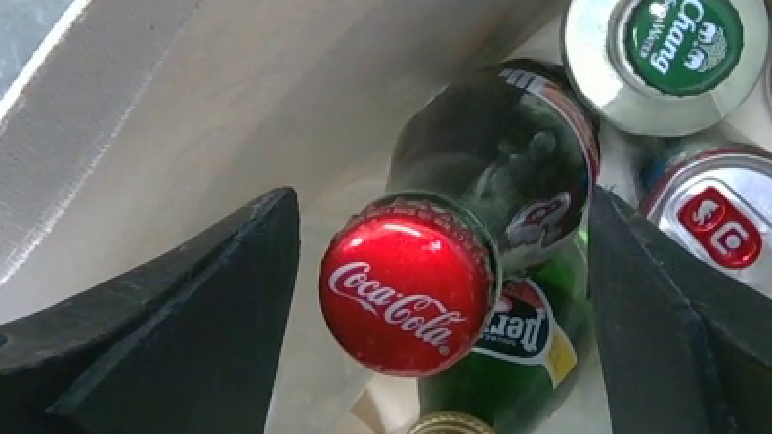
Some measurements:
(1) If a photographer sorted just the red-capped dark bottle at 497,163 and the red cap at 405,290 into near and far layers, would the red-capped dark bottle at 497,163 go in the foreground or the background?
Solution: the background
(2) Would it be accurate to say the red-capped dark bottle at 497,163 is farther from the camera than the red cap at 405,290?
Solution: yes
